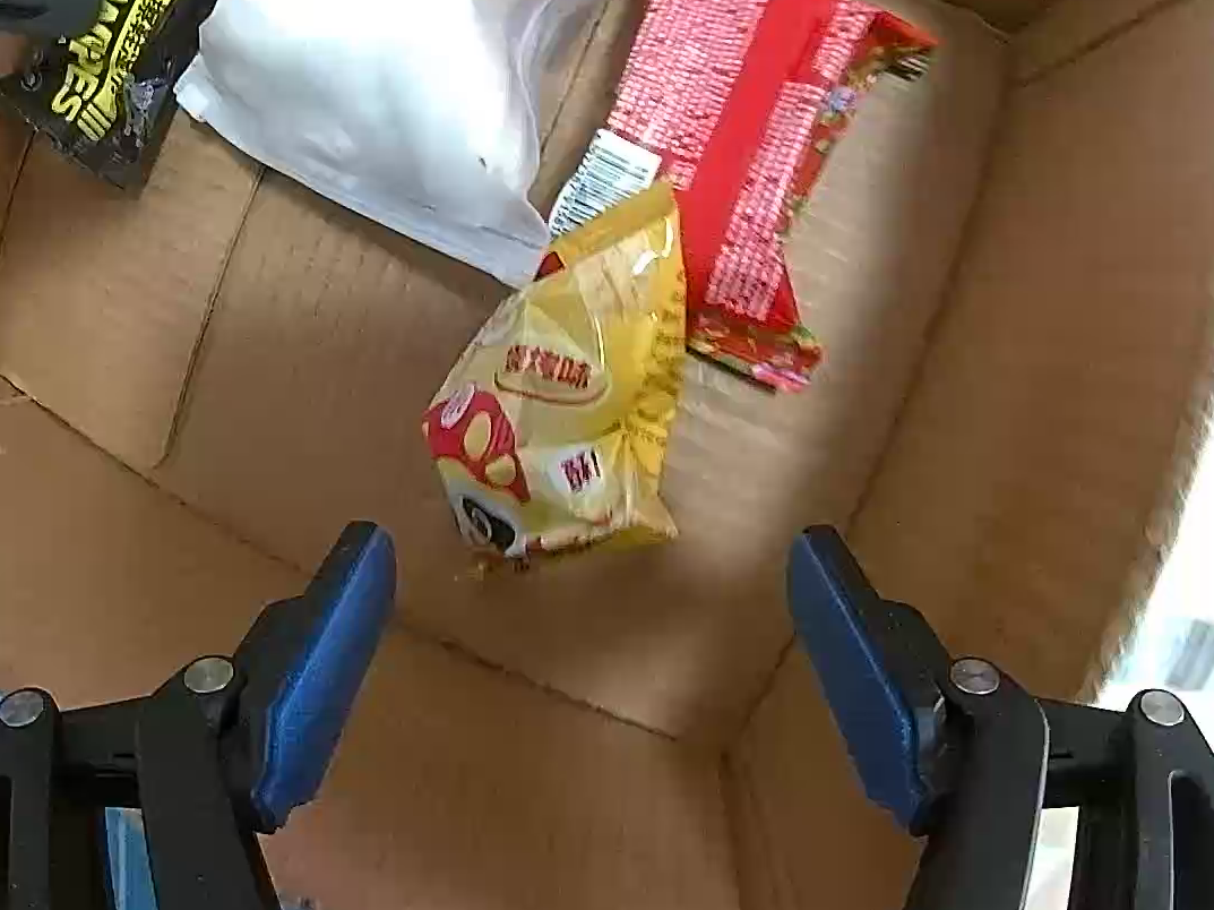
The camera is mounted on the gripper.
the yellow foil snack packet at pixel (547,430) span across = 5cm.
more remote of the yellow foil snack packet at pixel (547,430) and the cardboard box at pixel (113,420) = The cardboard box.
